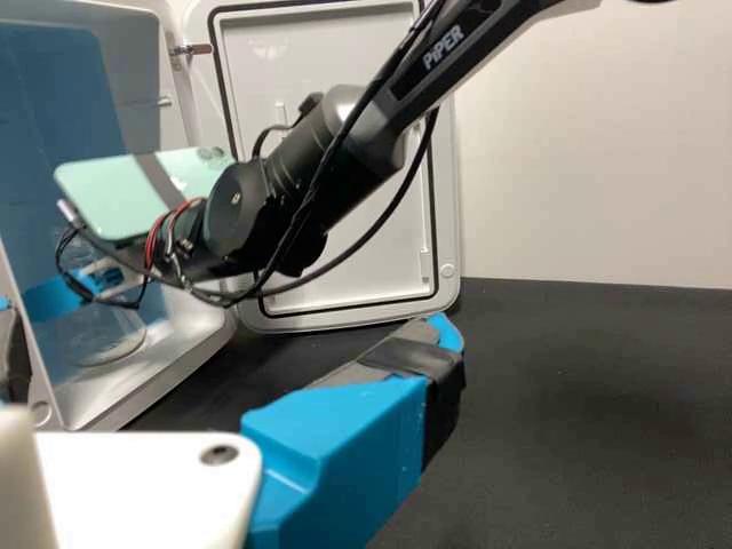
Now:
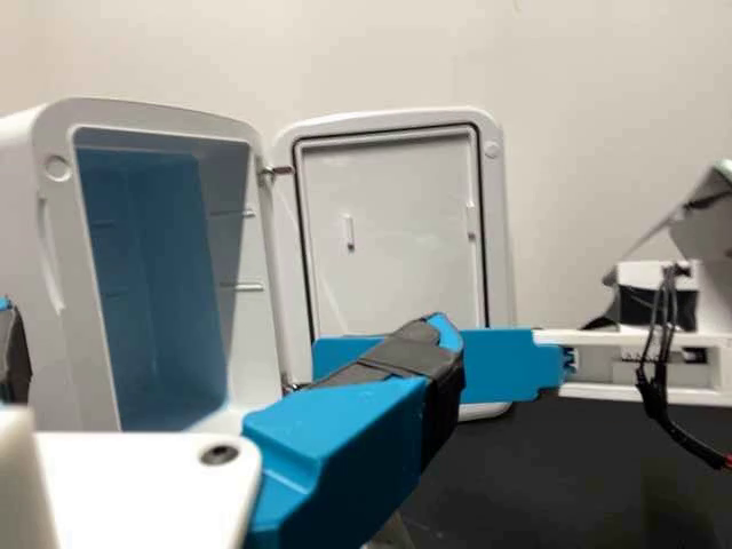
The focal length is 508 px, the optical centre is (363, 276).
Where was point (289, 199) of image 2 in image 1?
[211, 85]
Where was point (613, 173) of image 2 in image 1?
[566, 54]
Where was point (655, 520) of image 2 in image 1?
[593, 400]
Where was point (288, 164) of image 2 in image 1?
[207, 41]
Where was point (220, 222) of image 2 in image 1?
[132, 114]
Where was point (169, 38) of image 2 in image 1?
out of view
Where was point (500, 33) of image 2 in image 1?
out of view
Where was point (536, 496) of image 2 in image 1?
[481, 385]
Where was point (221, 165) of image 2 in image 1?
[127, 43]
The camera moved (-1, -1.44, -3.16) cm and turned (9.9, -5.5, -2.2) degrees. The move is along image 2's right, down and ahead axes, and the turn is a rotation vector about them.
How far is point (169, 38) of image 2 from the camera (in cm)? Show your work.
Same point in image 1: out of view, so can't triangulate
Estimated depth ≈ 79.4 cm
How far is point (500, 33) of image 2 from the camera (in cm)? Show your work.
Same point in image 1: out of view, so can't triangulate
Estimated depth ≈ 66.7 cm
